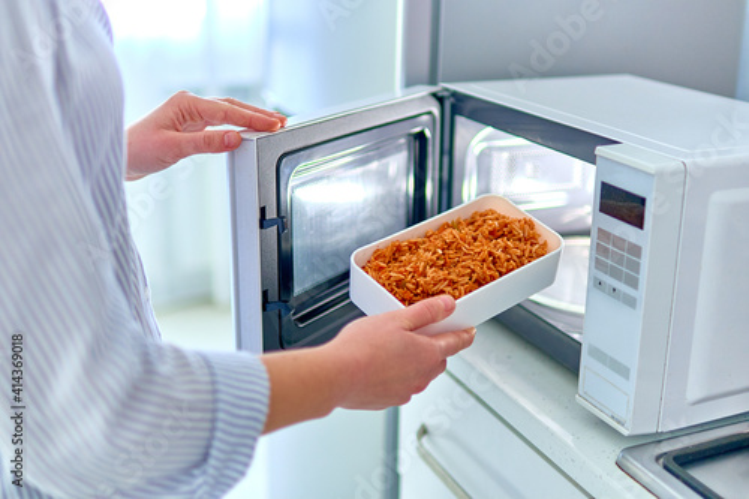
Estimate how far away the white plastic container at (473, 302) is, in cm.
90.5
